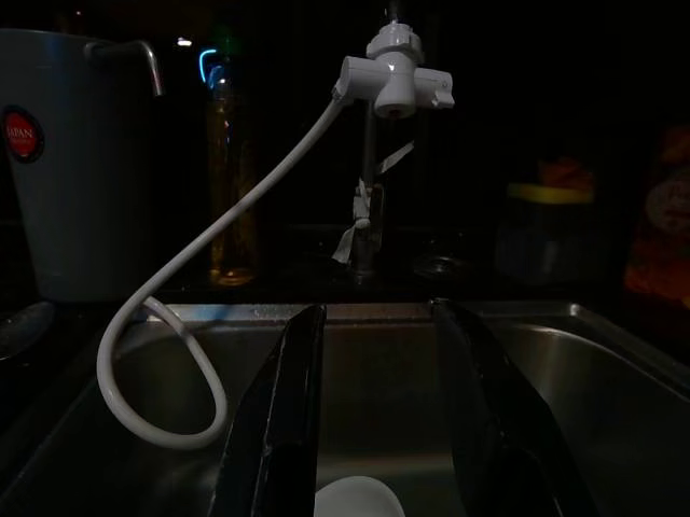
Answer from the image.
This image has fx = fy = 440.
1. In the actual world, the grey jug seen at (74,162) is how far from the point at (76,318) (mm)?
about 136 mm
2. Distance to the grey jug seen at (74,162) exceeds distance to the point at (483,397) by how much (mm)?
about 300 mm
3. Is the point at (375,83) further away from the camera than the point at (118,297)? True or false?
false
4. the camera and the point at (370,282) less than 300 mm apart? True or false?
false
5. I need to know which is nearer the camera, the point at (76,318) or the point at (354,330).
the point at (76,318)
